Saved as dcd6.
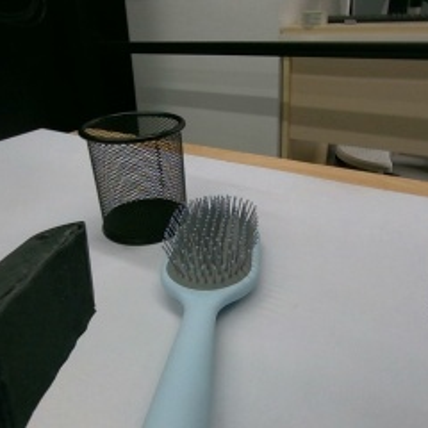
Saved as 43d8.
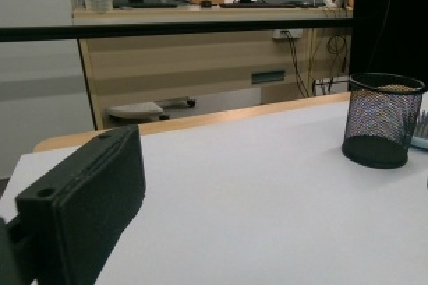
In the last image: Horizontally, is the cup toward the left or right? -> Right.
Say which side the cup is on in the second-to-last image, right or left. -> Left.
